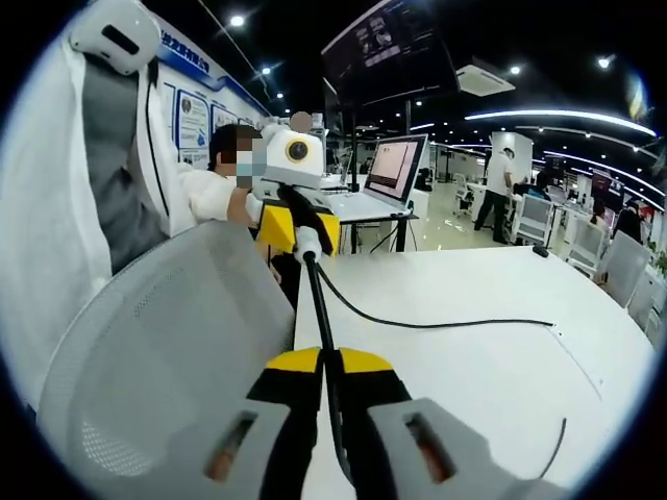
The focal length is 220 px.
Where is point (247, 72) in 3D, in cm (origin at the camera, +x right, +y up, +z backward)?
(-139.5, 291.5, -247.2)

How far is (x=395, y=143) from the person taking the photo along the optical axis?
697 millimetres

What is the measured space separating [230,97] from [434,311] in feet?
11.54

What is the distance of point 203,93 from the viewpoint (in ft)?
5.60

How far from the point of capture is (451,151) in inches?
181.36

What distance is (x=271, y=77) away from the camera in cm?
298.0

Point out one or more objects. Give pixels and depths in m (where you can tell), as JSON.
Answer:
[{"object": "pale gland", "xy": [306, 244], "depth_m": 0.163}, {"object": "cable", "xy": [316, 303]}]

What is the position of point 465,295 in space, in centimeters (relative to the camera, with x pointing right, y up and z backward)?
(33.3, -11.2, -47.3)

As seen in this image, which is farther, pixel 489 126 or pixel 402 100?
pixel 489 126

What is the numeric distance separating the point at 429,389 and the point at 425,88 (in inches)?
27.00

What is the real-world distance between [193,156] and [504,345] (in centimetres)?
252.6

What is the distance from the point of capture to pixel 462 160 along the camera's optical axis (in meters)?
4.54

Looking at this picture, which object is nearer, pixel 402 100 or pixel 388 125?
pixel 402 100

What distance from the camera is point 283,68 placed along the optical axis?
9.010ft

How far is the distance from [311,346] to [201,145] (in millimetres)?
2427

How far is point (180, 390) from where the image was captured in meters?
0.15

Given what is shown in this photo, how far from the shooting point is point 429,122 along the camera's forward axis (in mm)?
4384

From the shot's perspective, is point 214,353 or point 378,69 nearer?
point 214,353
